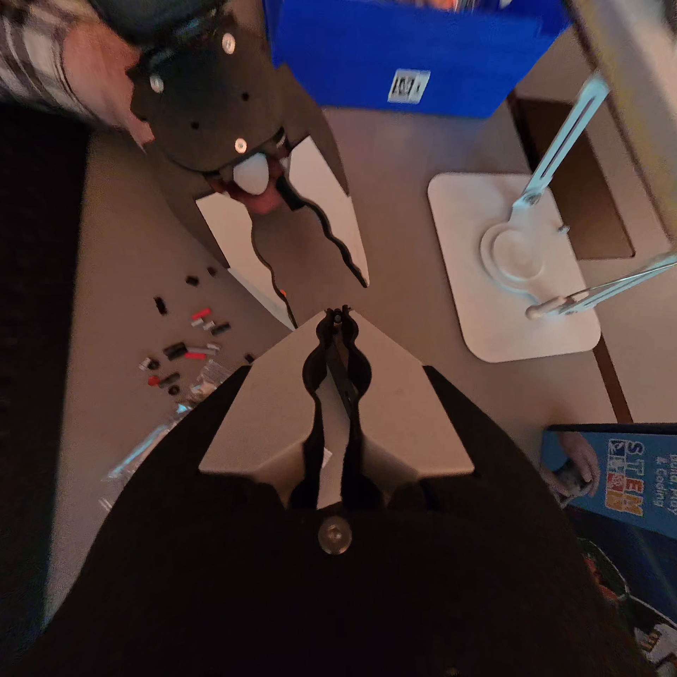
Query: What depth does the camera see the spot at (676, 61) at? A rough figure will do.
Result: 15 centimeters
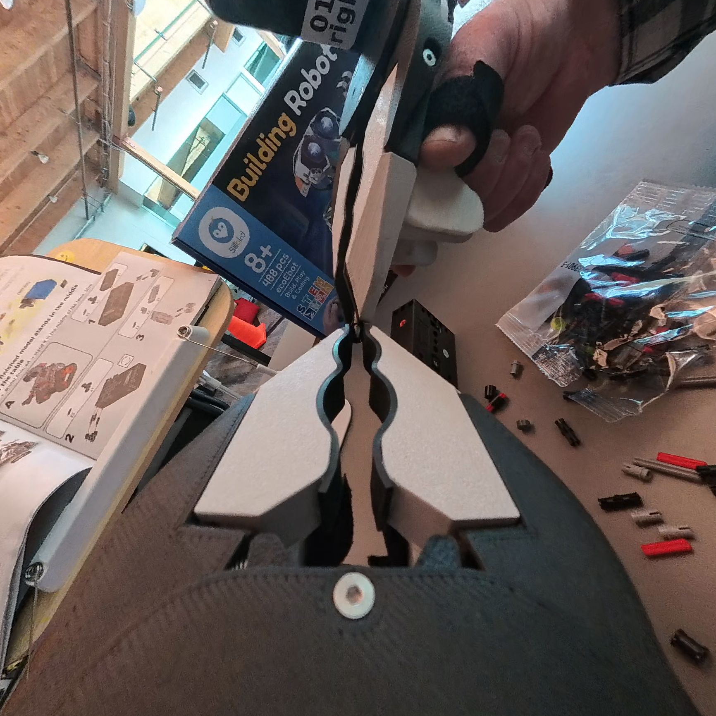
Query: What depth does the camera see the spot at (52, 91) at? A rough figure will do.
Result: 454 centimeters
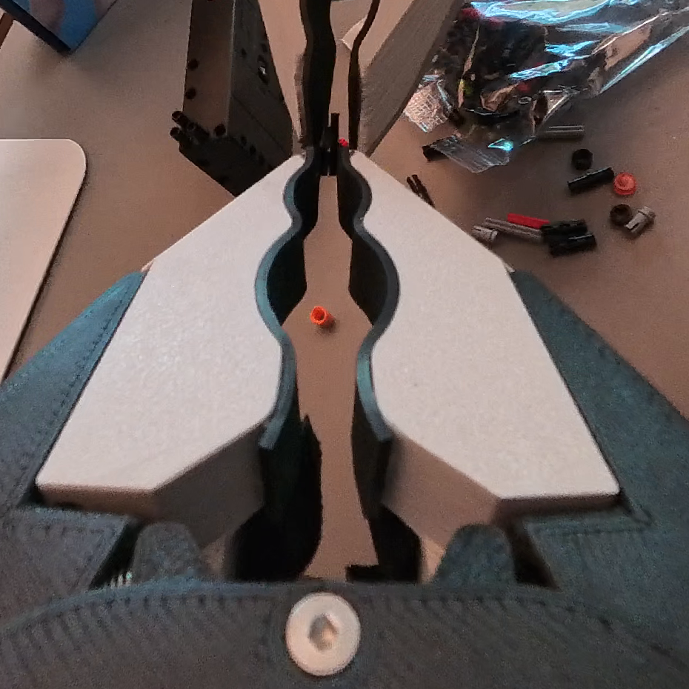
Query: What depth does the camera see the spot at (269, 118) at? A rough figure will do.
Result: 26 centimeters
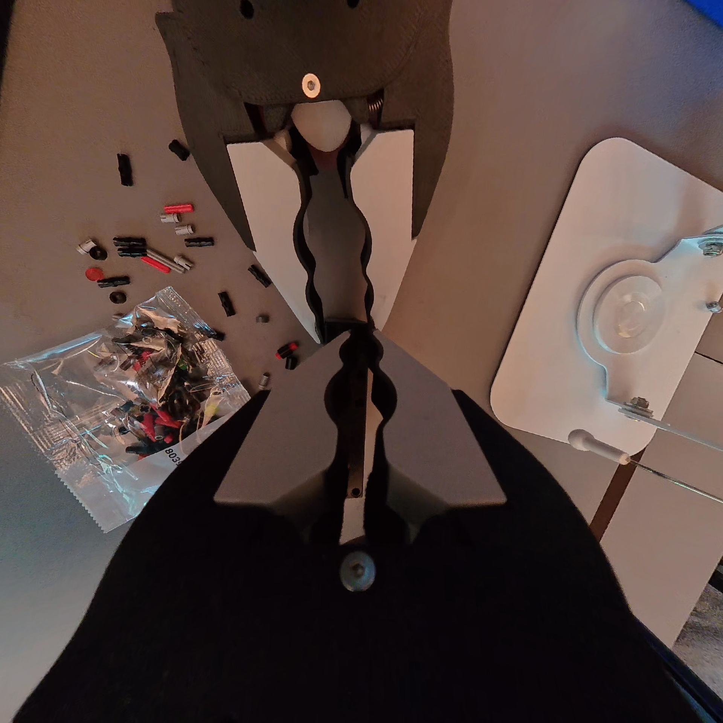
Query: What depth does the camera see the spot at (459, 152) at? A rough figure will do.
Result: 21 centimeters
